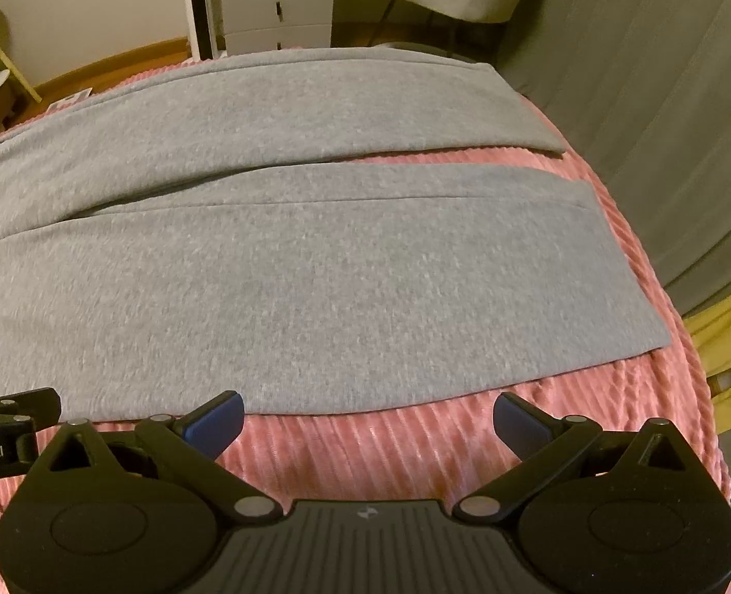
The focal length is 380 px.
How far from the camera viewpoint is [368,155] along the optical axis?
0.472 m

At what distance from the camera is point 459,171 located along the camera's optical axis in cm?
47.2

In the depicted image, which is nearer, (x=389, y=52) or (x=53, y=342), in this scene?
(x=53, y=342)

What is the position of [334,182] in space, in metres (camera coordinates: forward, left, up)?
(0.442, 0.037, 0.136)

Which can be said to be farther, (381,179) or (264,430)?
(381,179)

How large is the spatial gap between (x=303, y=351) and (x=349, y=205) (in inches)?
7.04

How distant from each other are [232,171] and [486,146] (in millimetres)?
353

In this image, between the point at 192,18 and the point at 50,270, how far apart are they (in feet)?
4.700

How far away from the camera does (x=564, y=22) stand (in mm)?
977

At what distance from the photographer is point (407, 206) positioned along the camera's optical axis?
44.0cm

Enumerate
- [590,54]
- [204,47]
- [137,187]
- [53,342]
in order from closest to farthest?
1. [53,342]
2. [137,187]
3. [590,54]
4. [204,47]

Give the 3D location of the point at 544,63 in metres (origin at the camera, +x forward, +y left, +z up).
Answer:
(1.183, -0.696, 0.926)

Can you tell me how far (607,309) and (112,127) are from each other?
2.319 feet

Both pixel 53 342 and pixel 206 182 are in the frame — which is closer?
pixel 53 342

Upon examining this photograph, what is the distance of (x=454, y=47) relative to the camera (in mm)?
1528

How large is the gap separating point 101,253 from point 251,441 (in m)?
0.273

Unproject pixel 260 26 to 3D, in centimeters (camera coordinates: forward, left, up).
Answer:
(115.4, 40.0, 103.1)

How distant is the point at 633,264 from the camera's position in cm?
47.2

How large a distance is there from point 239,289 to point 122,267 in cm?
14.1

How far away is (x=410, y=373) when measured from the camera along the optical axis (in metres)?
0.354

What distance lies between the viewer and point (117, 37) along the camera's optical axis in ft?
4.134

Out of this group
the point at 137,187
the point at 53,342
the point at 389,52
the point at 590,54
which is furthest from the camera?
the point at 590,54

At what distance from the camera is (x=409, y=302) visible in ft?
1.277
